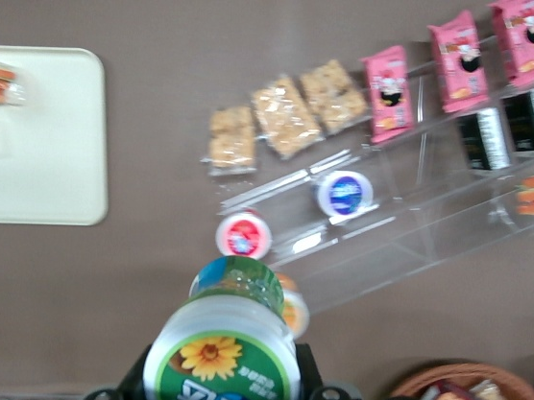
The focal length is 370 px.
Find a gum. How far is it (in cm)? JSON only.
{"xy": [222, 379], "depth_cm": 12.5}
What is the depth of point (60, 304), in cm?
61.5
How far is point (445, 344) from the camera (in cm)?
62.7
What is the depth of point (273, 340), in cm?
12.4
